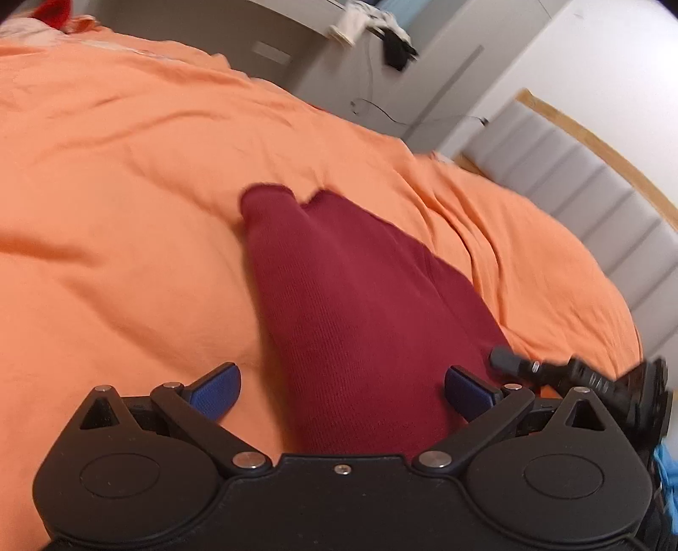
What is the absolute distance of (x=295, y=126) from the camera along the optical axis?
41.6 cm

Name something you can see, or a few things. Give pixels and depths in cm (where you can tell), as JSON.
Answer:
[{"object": "padded grey headboard", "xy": [593, 190], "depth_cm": 92.8}, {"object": "dark red knitted garment", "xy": [347, 305]}, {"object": "wall", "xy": [381, 109], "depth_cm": 160.9}, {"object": "orange bedsheet", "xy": [127, 178], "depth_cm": 16.9}]

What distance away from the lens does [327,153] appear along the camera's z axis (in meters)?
0.415

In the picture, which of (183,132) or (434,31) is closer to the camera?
(183,132)

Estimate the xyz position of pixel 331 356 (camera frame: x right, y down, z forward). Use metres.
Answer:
(-0.010, 0.030, 0.157)

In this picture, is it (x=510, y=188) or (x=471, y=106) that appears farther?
(x=471, y=106)

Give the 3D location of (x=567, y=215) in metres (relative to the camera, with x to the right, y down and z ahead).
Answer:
(0.853, -0.323, 1.008)

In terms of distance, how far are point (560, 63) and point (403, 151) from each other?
176.3 centimetres

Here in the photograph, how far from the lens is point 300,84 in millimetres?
1381

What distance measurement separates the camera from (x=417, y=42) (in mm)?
1428

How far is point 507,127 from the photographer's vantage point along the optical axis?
124.1 cm

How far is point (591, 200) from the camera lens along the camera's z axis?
93.4 centimetres

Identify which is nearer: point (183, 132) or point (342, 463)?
point (342, 463)

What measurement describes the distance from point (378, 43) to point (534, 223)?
1406mm

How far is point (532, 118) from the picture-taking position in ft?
3.788

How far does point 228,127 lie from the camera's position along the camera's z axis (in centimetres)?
28.9

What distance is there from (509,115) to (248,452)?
5.582ft

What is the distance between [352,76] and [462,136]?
0.824m
